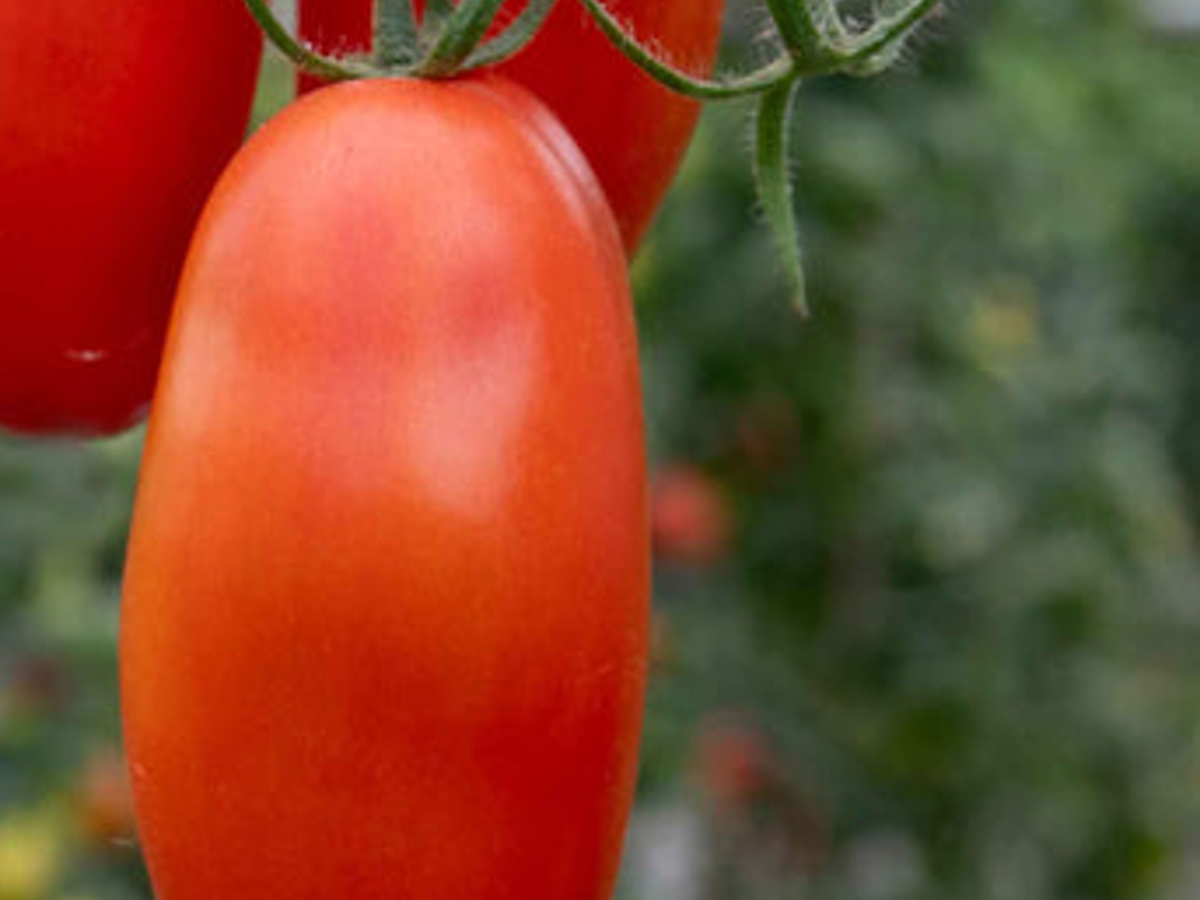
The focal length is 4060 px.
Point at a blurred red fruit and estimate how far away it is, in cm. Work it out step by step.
Position in the image: (106, 800)
Opposite edges: (103, 751), (106, 845)
Apparent size = √((106 - 103)² + (845 - 751)²) = 94 px
Real size ≈ 3.6 cm
Distance = focal length × real size / apparent size = 4060 × 3.6 / 94 = 155.5 cm
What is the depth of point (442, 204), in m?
0.83
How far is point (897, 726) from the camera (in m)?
1.57
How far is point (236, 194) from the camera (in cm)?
83.8
